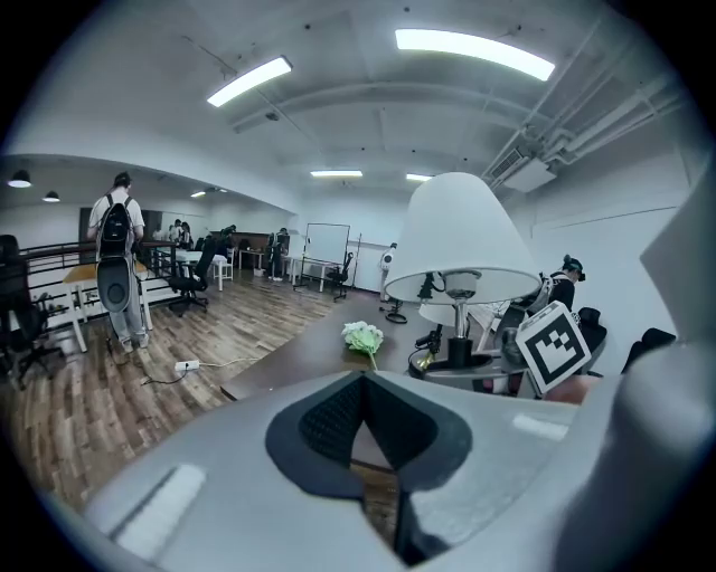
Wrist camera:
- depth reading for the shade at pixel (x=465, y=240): 0.14 m.
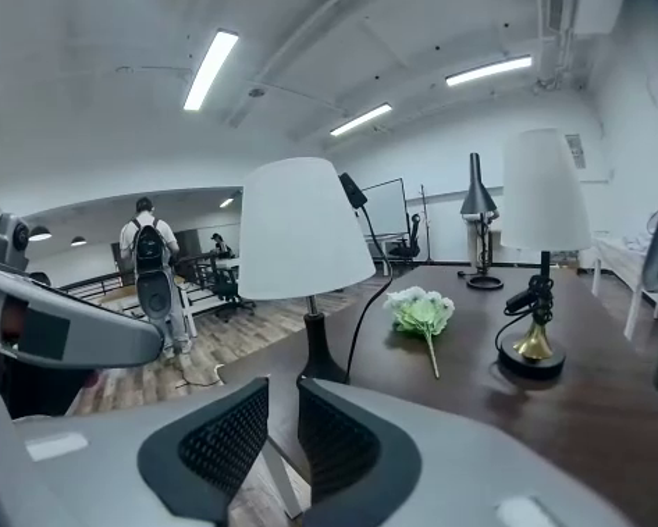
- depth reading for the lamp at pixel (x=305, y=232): 0.25 m.
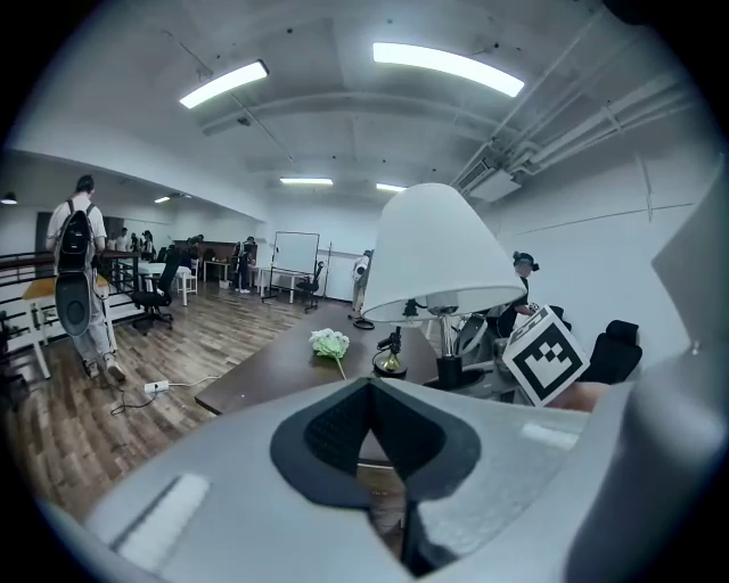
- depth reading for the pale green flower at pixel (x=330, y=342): 0.68 m.
